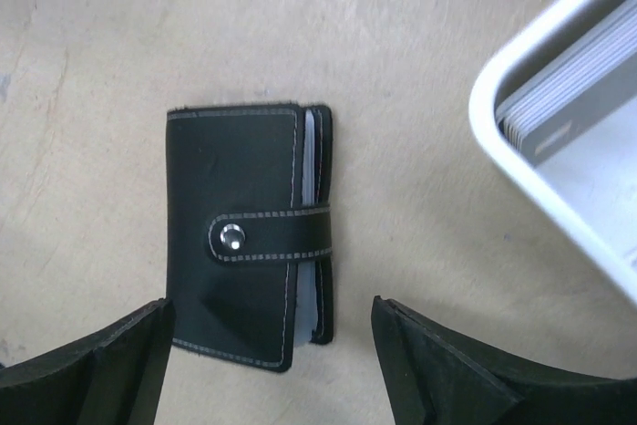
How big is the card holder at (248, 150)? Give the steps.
Actual span ≈ 10.3 cm
Opposite edges: (249, 106), (250, 365)
Span in the image = √((250 - 249)² + (365 - 106)²) = 259 px
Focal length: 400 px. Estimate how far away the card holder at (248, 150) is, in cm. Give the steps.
Distance = focal length · actual span / span in the image = 400 · 10.3 / 259 = 15.9 cm
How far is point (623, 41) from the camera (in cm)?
8.4
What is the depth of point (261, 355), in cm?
15.7
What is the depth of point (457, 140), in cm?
15.0
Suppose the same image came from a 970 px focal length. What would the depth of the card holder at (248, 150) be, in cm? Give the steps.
Distance = focal length · actual span / span in the image = 970 · 10.3 / 259 = 38.6 cm
